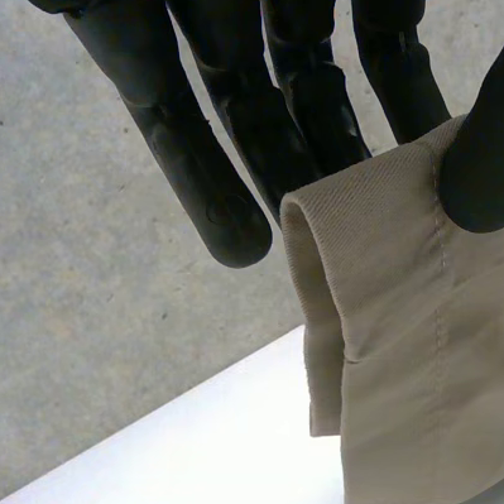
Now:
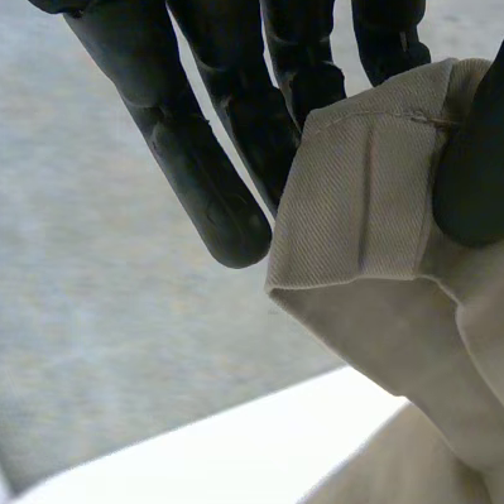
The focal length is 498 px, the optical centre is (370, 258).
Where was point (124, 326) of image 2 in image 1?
[6, 358]
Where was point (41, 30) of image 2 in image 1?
out of view
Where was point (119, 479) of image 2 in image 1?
out of view
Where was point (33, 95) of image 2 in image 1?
out of view
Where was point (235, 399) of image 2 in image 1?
[142, 409]
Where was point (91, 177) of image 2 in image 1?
out of view
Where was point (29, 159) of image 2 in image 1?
out of view
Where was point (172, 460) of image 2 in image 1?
[80, 481]
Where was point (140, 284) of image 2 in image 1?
[15, 313]
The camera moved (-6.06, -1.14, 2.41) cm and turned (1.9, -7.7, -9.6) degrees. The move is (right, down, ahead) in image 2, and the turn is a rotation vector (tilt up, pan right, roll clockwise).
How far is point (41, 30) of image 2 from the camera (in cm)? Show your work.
In image 1: out of view, so can't triangulate
Depth: about 53.0 cm
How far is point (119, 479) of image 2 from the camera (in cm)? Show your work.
In image 1: out of view, so can't triangulate
Depth: about 52.7 cm
